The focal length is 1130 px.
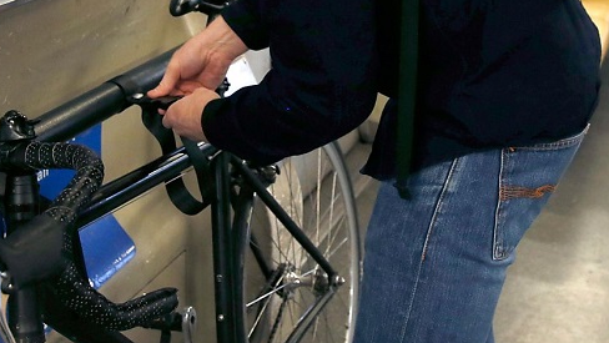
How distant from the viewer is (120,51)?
2511 mm

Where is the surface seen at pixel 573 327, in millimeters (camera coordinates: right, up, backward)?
(857, -495, -3620)

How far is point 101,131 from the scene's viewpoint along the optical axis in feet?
8.09

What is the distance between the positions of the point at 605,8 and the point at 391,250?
4063 mm

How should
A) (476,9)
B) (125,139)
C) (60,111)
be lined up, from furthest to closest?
(125,139) → (60,111) → (476,9)

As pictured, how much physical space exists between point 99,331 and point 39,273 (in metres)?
0.31

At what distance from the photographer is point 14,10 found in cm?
205

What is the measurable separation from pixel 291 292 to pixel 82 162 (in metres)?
1.29

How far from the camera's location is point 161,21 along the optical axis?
270cm

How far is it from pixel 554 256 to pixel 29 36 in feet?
8.28

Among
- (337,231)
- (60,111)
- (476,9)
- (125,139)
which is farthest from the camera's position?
(337,231)

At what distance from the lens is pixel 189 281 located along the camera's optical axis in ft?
9.69

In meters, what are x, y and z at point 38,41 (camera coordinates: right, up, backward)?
(-0.51, 0.25, -2.17)

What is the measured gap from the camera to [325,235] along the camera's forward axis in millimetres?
3094

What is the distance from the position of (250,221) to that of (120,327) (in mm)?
747

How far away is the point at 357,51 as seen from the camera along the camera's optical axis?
141 cm

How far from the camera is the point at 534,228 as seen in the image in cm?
438

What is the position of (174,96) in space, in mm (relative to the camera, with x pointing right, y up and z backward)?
(-216, 125, -1881)

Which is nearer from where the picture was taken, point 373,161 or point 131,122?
point 373,161

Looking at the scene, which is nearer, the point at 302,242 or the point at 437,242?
the point at 437,242

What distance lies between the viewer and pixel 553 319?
12.0 feet

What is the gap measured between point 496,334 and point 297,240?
1139 millimetres

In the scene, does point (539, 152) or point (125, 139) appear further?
point (125, 139)
